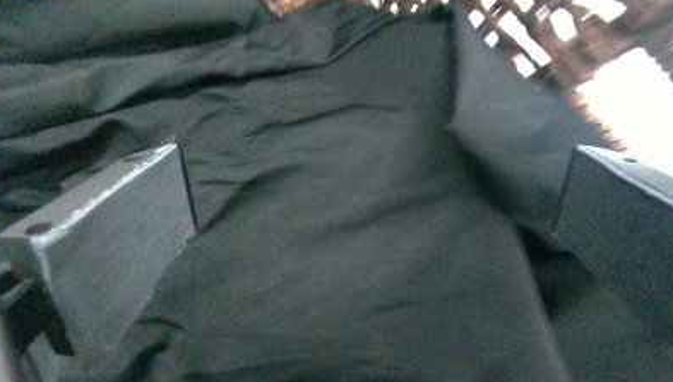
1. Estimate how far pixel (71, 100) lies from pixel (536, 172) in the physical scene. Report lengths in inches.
Roughly 5.9 in.
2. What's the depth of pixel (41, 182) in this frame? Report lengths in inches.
Roughly 5.3 in.
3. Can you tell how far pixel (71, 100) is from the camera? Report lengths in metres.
Roughly 0.128 m.
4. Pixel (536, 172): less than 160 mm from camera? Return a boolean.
True
